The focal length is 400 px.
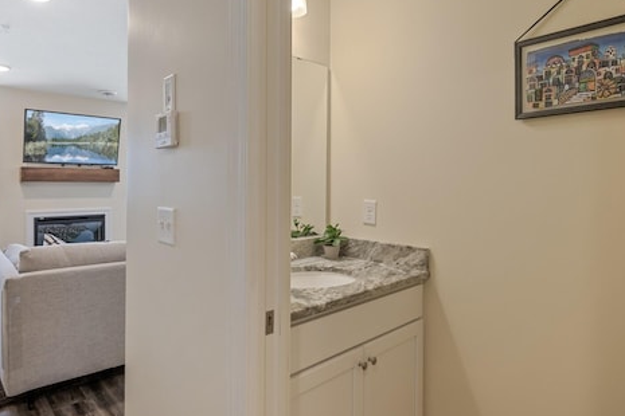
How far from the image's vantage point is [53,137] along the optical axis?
15.7 feet

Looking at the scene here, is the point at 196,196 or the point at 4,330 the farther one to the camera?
the point at 4,330

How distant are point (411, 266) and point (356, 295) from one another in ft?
1.69

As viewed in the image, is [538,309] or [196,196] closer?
[196,196]

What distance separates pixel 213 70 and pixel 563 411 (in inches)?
66.3

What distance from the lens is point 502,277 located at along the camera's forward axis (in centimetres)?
170

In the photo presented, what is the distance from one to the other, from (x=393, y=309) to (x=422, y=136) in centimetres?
79

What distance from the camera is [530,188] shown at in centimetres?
160

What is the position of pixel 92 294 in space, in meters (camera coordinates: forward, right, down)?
(2.42, -1.41, 0.55)

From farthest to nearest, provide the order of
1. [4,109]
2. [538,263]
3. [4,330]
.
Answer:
[4,109]
[4,330]
[538,263]

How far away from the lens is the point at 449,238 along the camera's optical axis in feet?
6.00

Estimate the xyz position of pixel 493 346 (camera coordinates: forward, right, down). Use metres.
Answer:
(1.73, 0.72, 0.55)

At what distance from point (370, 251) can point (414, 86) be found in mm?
835

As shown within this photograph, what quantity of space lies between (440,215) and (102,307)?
6.95ft

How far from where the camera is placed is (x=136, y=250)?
144cm

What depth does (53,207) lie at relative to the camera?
4.84m

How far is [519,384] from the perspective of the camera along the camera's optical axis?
1673mm

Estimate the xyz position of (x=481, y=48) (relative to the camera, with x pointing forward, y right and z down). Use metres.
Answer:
(1.69, 0.69, -0.67)

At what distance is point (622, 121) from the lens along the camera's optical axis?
140 centimetres

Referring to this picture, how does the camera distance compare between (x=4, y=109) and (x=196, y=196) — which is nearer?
(x=196, y=196)

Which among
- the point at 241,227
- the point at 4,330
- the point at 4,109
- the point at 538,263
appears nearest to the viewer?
the point at 241,227

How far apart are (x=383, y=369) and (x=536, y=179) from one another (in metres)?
0.94

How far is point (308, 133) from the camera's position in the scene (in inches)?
86.9
